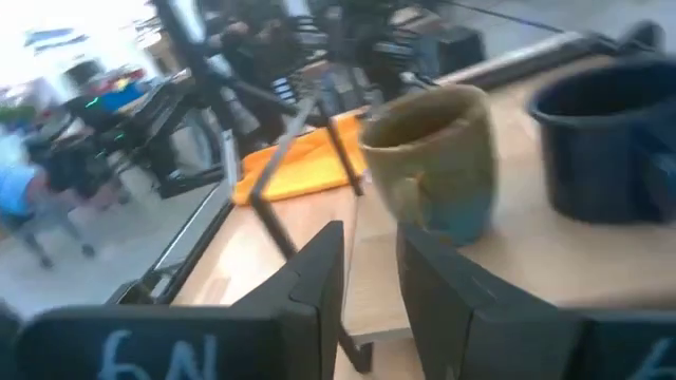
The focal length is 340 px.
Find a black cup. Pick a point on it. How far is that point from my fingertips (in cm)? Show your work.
Where the fingertips would meet: pixel (370, 245), depth ≈ 10.9 cm
Black cup: pixel (625, 116), depth ≈ 20.4 cm
Forward = object depth - fingertip depth = 20.4 - 10.9 = 9.5 cm
Right of the fingertips ≈ 16.2 cm
Down from the fingertips ≈ -6.1 cm
Total distance = √(forward² + right² + down²) = √(9.5² + 16.2² + (-6.1)²) = 19.7 cm
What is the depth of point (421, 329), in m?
0.084
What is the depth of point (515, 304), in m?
0.064
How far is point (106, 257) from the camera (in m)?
3.045
